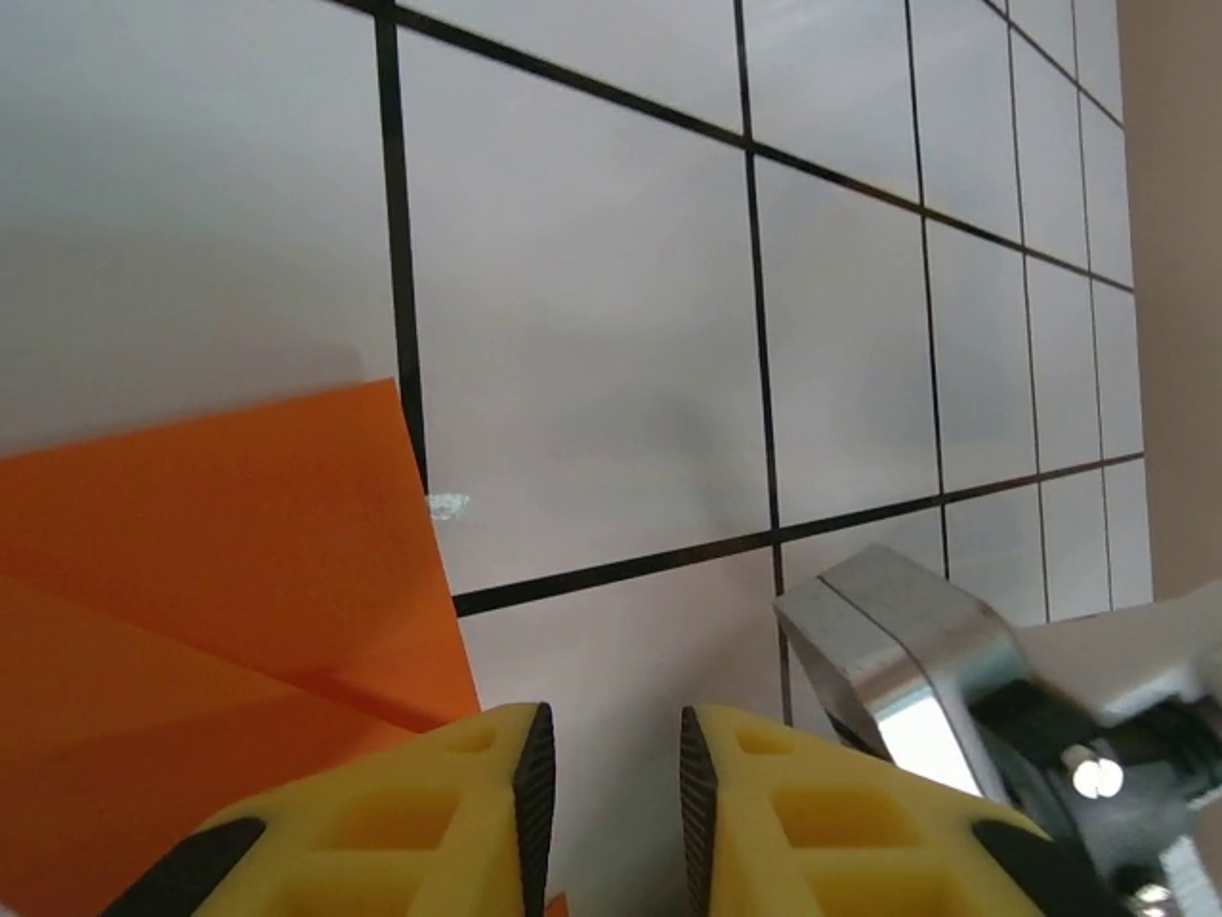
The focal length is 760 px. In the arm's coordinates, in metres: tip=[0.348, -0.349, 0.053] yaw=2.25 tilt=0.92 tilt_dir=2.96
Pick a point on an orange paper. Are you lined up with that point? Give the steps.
Orange paper: at (210, 554)
Going straight down, the gripper lands at: (439, 688)
Offset right in the image ≈ -0.035 m
Offset up in the image ≈ 0.022 m
Image right, in the arm's axes = (cos(yaw), sin(yaw)) = (cos(2.25), sin(2.25)) = (-0.628, 0.778)
Image up, in the arm's axes = (-sin(yaw), cos(yaw)) = (-0.778, -0.628)
Move = offset right · image right + offset up · image up = -0.035 · (-0.628, 0.778) + 0.022 · (-0.778, -0.628) = (0.005, -0.041) m
Goal = tip + move = (0.348, -0.349) + (0.005, -0.041) = (0.353, -0.390) m
Length of the move = √(0.005² + (-0.041)²) = 0.041 m
Lined up (within 0.02 m)? 0.041 ≥ 0.02, so no
